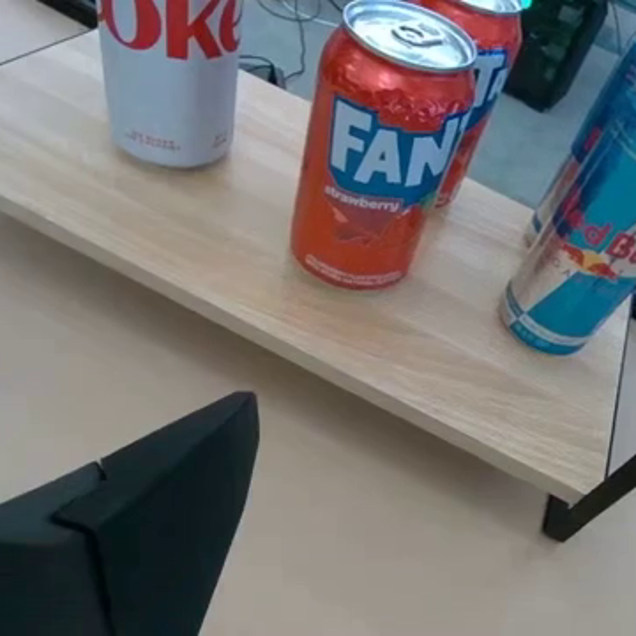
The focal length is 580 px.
Q: To push the blue-and-silver Red Bull can at (x=619, y=211) closer to the orange-red Fanta strawberry can at (x=371, y=151), which way in the camera image should the gripper shove it, left or right?
A: Left
Q: If I'm facing the camera, should I look to my left or right of the blue-and-silver Red Bull can at (x=619, y=211) to find the orange-red Fanta strawberry can at (x=371, y=151)?
A: Right
